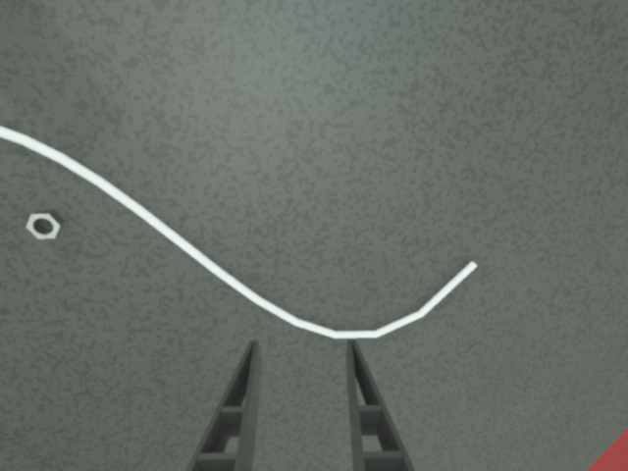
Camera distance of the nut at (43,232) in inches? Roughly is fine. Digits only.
7
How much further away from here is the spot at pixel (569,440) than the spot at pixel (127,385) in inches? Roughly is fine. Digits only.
5
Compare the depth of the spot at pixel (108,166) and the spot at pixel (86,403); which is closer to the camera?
spot at pixel (108,166)
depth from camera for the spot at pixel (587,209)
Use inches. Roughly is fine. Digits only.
10
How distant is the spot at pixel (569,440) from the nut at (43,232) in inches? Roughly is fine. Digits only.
18
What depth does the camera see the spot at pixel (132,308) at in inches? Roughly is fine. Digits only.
9
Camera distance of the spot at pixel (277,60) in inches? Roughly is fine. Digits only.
7
